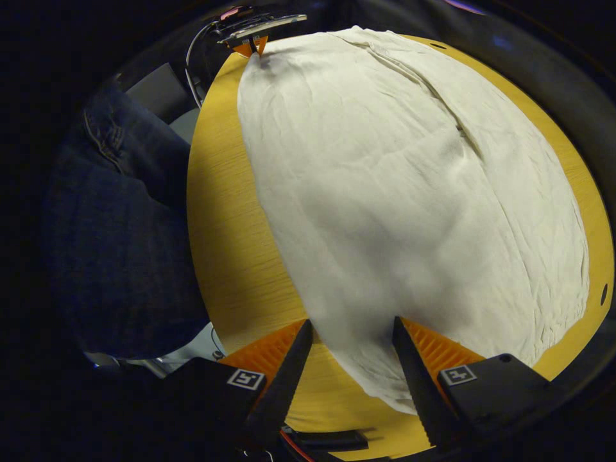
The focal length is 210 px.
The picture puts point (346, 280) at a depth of 0.14m.
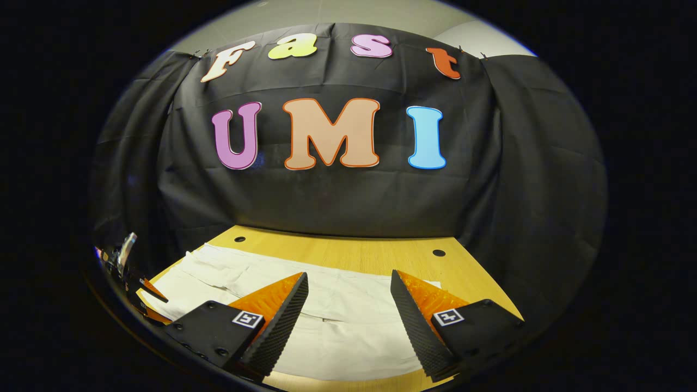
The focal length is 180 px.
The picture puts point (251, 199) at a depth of 0.70m.
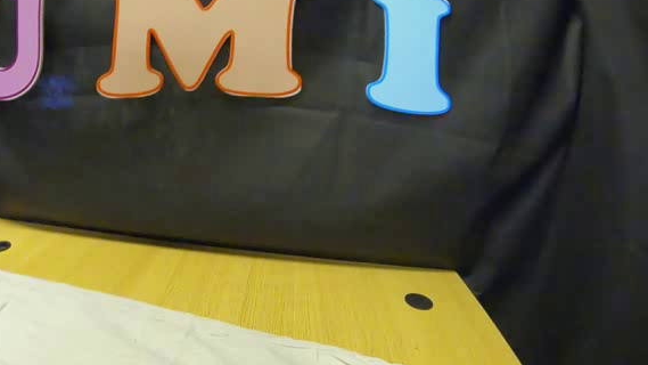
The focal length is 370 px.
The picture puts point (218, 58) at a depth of 0.59m.
